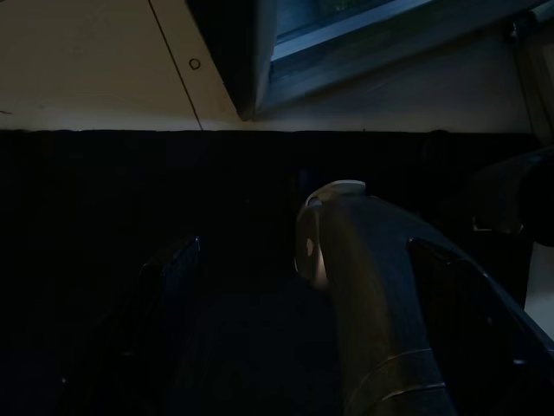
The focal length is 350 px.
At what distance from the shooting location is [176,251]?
0.094m

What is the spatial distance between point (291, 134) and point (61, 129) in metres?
0.415

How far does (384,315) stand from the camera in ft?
0.456

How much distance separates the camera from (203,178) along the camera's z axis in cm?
63.5

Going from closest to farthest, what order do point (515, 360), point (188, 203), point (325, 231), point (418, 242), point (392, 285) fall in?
point (515, 360) < point (418, 242) < point (392, 285) < point (325, 231) < point (188, 203)

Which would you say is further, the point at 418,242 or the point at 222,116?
the point at 222,116

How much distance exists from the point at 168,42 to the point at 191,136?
0.176 m

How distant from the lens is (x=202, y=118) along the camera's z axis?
2.086 ft

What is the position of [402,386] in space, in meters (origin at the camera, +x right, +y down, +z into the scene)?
(0.041, 0.058, 0.112)

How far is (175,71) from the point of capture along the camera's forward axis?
0.629 metres

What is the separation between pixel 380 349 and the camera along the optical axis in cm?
13.0

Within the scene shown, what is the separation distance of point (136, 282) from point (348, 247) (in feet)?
0.432

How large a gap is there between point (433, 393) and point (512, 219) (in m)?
0.328

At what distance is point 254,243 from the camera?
25.27 inches

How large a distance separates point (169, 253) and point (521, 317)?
0.275 ft

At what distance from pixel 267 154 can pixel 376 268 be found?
0.502 m

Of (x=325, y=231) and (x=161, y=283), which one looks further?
(x=325, y=231)

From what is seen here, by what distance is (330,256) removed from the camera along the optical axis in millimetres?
219

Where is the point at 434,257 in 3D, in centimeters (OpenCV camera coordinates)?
(4.3, 1.3, 9.4)

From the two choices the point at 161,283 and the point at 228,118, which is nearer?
the point at 161,283

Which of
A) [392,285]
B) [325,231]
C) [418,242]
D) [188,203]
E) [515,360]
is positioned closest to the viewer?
[515,360]

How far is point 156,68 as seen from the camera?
0.626 metres

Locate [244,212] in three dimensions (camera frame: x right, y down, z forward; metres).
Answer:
(-0.060, 0.008, 0.641)
